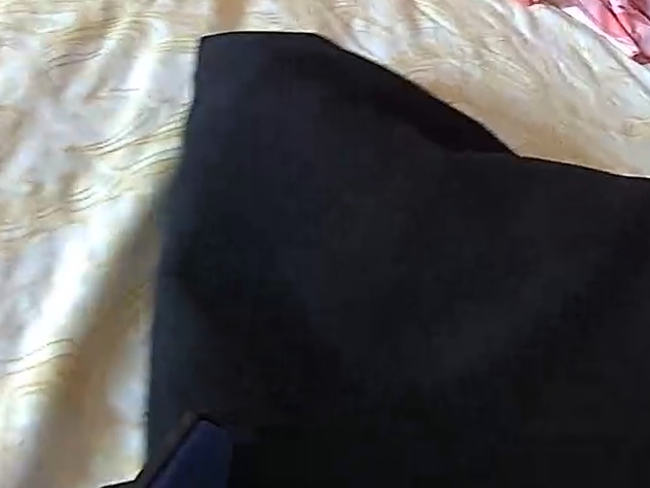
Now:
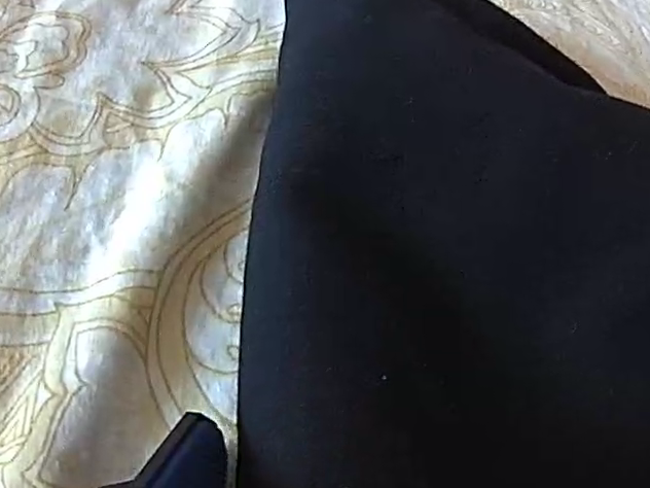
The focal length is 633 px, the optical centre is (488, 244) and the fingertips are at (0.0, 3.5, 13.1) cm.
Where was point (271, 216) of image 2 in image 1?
[170, 291]
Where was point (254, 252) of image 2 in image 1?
[158, 324]
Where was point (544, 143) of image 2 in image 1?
[425, 200]
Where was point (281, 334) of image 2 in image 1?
[181, 396]
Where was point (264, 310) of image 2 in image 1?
[167, 375]
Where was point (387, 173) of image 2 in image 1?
[276, 242]
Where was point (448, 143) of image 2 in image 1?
[323, 208]
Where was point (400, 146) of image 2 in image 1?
[286, 218]
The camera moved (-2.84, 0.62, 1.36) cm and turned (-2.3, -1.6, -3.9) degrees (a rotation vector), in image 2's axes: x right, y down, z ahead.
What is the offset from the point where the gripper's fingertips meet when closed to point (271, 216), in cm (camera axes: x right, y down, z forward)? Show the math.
In image 1: (170, 291)
Lens distortion: too large to triangulate
Estimated depth ≈ 12.8 cm
Right of the camera ≈ -4.6 cm
Down from the camera ≈ -0.6 cm
From the fingertips = (right, down, depth) − fingertips = (-4.6, -0.6, 12.8) − (0.0, 3.5, 13.1) = (-4.6, -4.1, -0.3) cm
Would closing now pinch that exact spot? no
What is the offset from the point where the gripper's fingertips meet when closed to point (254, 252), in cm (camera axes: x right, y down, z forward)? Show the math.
In image 1: (158, 324)
Lens distortion: too large to triangulate
Estimated depth ≈ 12.6 cm
Right of the camera ≈ -4.9 cm
Down from the camera ≈ 0.2 cm
From the fingertips = (right, down, depth) − fingertips = (-4.9, 0.2, 12.6) − (0.0, 3.5, 13.1) = (-4.9, -3.3, -0.5) cm
Would closing now pinch that exact spot? no
